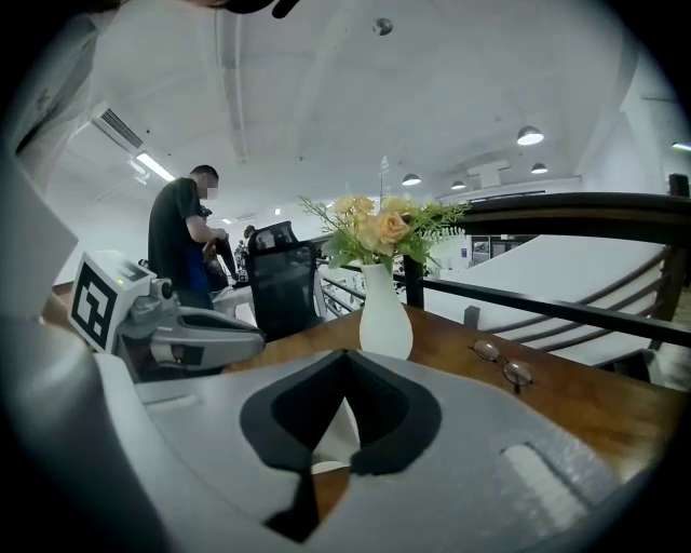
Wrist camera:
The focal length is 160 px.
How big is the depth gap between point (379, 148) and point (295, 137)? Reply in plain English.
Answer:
The range offset of point (379, 148) beyond point (295, 137) is 71 cm.
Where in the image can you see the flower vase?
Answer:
(385, 314)
